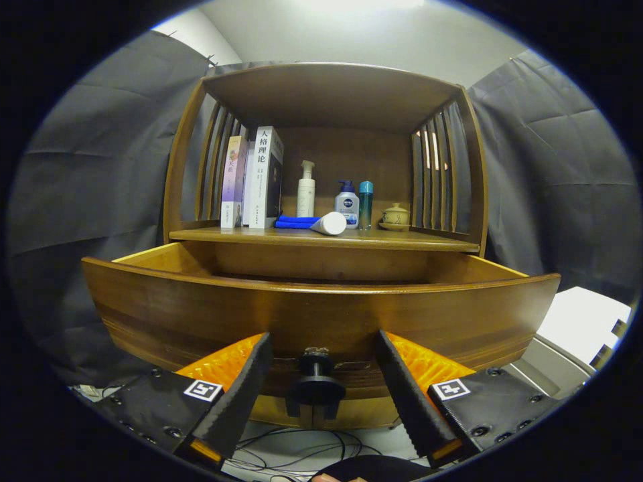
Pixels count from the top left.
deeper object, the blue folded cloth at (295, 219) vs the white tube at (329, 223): blue folded cloth
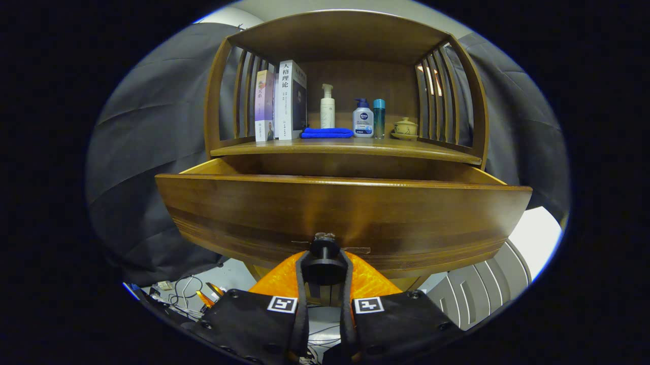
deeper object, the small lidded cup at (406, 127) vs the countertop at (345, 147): small lidded cup
